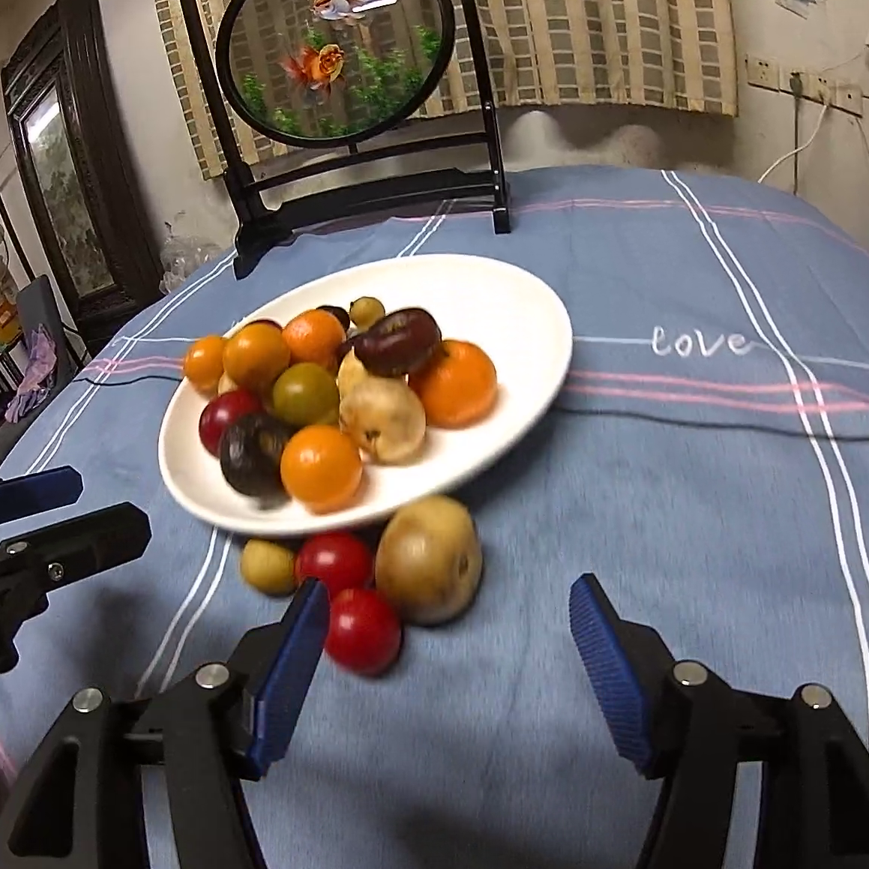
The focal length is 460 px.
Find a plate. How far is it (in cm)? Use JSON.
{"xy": [489, 303], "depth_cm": 29.7}
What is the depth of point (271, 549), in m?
0.18
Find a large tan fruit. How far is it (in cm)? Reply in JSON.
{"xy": [427, 557], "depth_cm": 15.1}
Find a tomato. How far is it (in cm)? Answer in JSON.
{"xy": [365, 627], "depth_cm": 14.9}
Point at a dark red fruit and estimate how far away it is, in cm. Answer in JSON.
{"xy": [232, 405], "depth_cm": 22.6}
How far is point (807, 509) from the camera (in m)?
0.16
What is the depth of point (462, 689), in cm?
15.1
